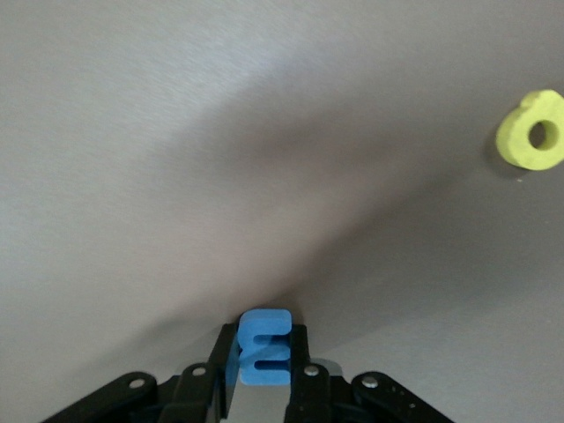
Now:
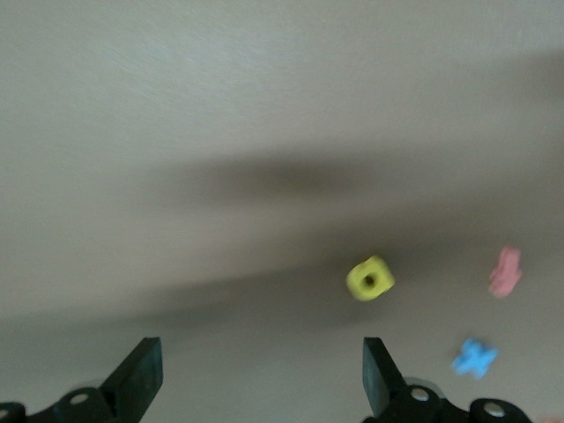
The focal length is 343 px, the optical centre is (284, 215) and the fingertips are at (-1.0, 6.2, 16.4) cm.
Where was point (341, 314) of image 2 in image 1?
[518, 217]
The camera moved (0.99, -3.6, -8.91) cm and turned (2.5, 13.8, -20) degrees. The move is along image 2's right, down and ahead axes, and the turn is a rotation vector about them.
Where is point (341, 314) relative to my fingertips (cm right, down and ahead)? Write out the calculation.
In image 1: (518, 217)
Lens distortion: small
Without the rotation = (518, 217) rotated by (-2.5, -13.8, 20) degrees = (400, 288)
Disparity in x = 400 − 341 = 59 px
Pixels from centre = 400 − 284 = 116 px
Depth = (focal length × move right − pixels from centre × move ahead) ÷ disparity = (343 × 0.99 − 116 × (-8.91)) ÷ 59 = (339.57 − (-1033.56)) ÷ 59 = 1373.13 ÷ 59 = 23.3 cm
Right of the camera = (x − centre x) × depth ÷ focal length = (341 − 284) × 23.3 ÷ 343 = 3.9 cm
Down from the camera = (y − centre y) × depth ÷ focal length = (314 − 215) × 23.3 ÷ 343 = 6.7 cm
From the fingertips = (right, down, depth) − fingertips = (3.9, 6.7, 23.3) − (-1.0, 6.2, 16.4) = (4.9, 0.5, 6.9) cm
Between the fingers? no
